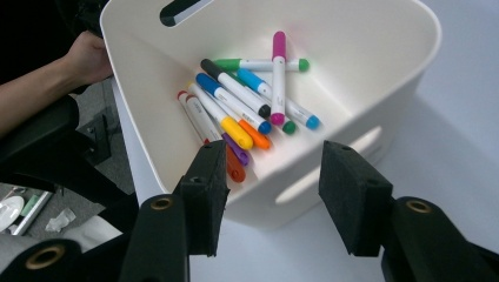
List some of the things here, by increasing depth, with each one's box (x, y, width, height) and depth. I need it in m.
- white plastic bin: [101, 0, 340, 228]; 0.221 m
- orange marker: [213, 99, 58, 50]; 0.280 m
- yellow marker: [188, 82, 65, 68]; 0.282 m
- green marker: [281, 116, 16, 19]; 0.282 m
- purple marker: [221, 133, 29, 34]; 0.284 m
- magenta marker: [271, 32, 15, 94]; 0.317 m
- blue marker: [237, 68, 83, 61]; 0.318 m
- blue marker: [195, 73, 77, 61]; 0.325 m
- green marker: [213, 59, 97, 13]; 0.344 m
- black chair: [0, 95, 126, 112]; 0.423 m
- crumpled white tissue: [45, 208, 31, 25]; 1.214 m

